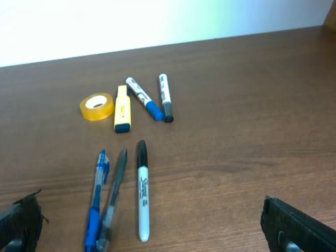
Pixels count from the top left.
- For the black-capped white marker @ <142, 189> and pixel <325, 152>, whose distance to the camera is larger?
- pixel <325, 152>
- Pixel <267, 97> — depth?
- 15.9 inches
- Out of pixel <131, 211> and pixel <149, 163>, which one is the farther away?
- pixel <149, 163>
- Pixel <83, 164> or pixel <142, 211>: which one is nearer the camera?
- pixel <142, 211>
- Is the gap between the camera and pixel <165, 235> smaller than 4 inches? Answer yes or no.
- no
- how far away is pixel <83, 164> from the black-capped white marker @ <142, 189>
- 3.9 inches
